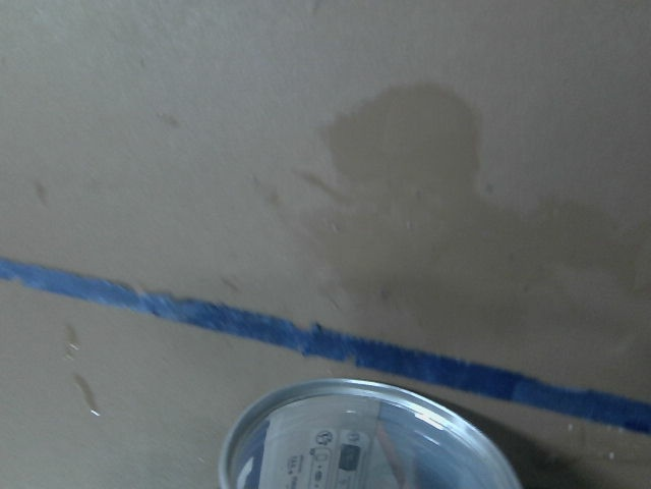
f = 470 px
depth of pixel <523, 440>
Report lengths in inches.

roughly 5.8in

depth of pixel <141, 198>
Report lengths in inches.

roughly 6.7in

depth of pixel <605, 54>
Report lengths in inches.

roughly 4.8in

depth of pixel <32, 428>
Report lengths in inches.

roughly 8.1in

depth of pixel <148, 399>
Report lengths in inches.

roughly 7.3in

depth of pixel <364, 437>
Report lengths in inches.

roughly 6.1in

